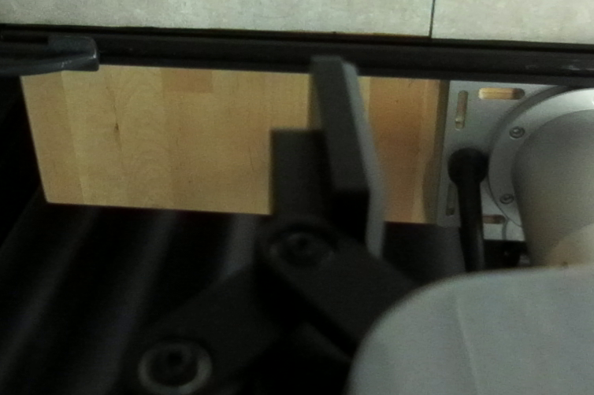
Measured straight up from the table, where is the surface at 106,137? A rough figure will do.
Its height is 0 cm.
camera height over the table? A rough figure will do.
The camera is at 48 cm.
